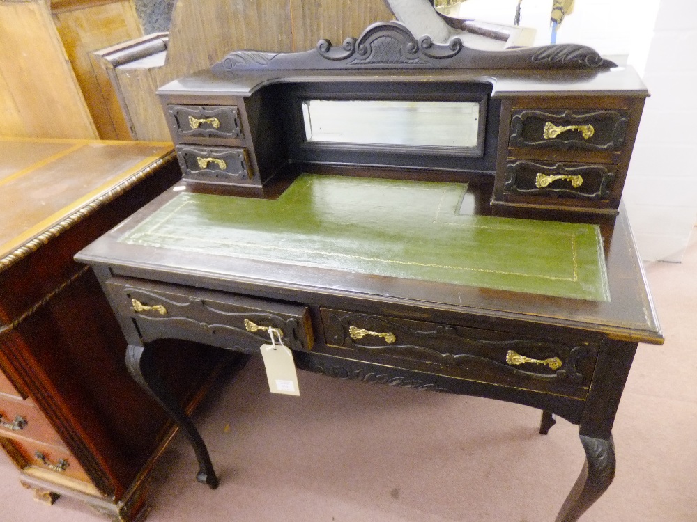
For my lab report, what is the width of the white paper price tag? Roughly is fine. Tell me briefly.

roughly 6 cm

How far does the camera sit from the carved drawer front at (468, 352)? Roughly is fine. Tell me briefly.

Depth: 104 cm.

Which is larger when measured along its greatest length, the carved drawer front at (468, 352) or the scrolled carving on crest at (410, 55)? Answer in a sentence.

The scrolled carving on crest is the larger one.

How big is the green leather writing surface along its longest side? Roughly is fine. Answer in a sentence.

I make the green leather writing surface about 89 cm.

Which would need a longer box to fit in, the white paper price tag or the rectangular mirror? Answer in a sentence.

That would be the rectangular mirror.

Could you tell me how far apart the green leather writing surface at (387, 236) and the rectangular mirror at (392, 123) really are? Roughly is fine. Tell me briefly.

Straight line: 33 cm.

